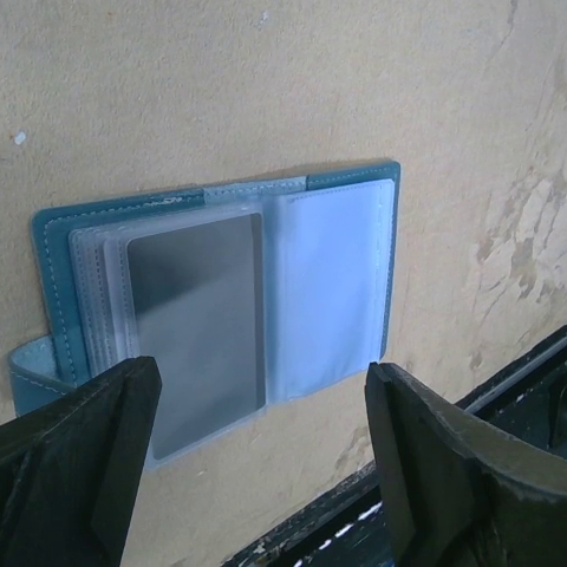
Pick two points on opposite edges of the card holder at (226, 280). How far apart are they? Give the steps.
Real size ≈ 9.6 cm
Edges: (194, 189), (225, 430)
Size in the image = √((225 − 194)² + (430 − 189)²) = 243 px
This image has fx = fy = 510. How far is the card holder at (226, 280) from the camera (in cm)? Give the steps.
Depth = focal length × real size ÷ size in the image = 510 × 9.6 ÷ 243 = 20.1 cm
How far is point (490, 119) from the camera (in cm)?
27.0
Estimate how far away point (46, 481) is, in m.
0.08
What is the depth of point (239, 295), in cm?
19.2
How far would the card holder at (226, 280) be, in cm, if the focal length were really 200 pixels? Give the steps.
Depth = focal length × real size ÷ size in the image = 200 × 9.6 ÷ 243 = 7.9 cm
